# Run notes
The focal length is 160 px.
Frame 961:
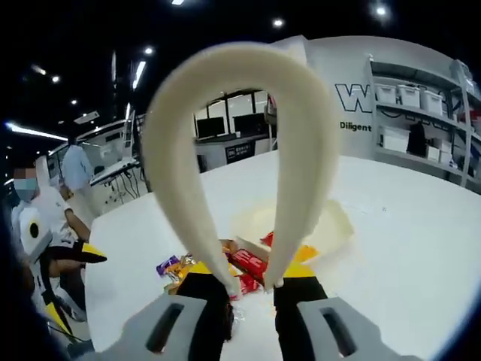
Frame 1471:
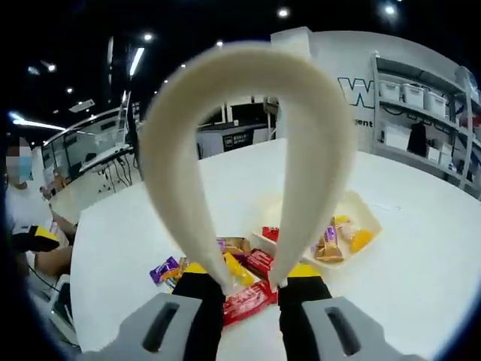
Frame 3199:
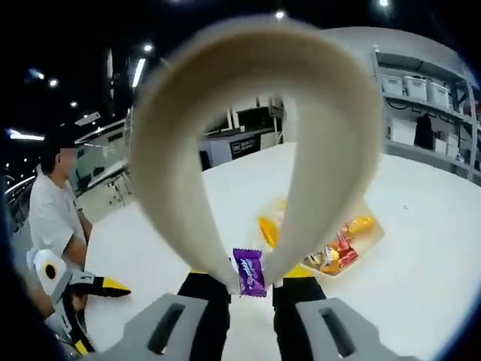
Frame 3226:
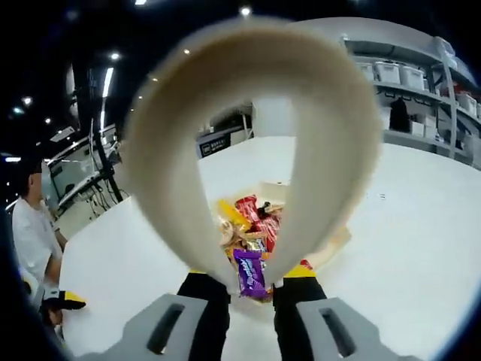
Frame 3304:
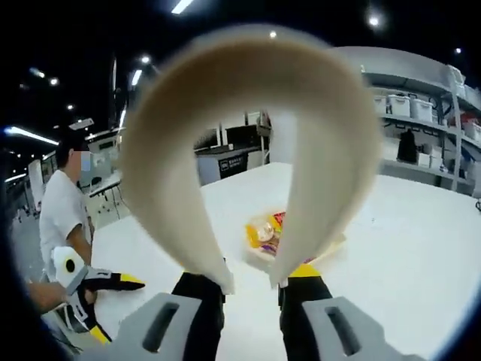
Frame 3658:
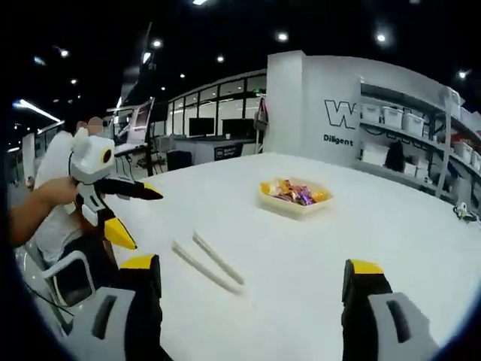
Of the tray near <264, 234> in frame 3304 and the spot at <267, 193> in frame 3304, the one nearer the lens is the tray near <264, 234> in frame 3304.
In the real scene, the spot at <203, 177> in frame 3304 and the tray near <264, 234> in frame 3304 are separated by 2211 mm, point to point.
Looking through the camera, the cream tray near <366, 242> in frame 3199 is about 180 mm away.
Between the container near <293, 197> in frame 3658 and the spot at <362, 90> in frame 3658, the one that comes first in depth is the container near <293, 197> in frame 3658.
